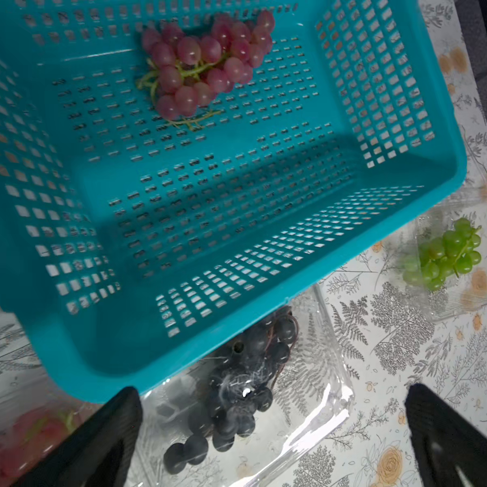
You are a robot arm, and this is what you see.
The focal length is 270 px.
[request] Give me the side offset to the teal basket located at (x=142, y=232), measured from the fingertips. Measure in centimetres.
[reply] left 11.0
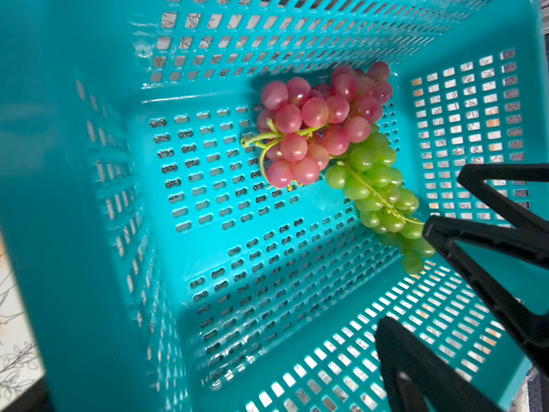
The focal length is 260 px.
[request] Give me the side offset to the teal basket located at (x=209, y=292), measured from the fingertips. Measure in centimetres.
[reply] left 2.4
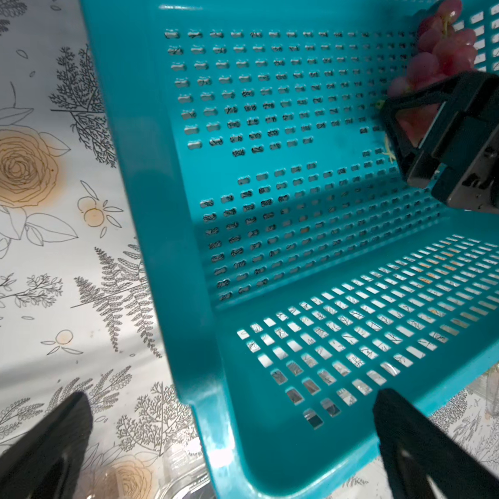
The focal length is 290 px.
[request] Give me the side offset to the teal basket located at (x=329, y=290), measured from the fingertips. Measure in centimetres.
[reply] right 7.6
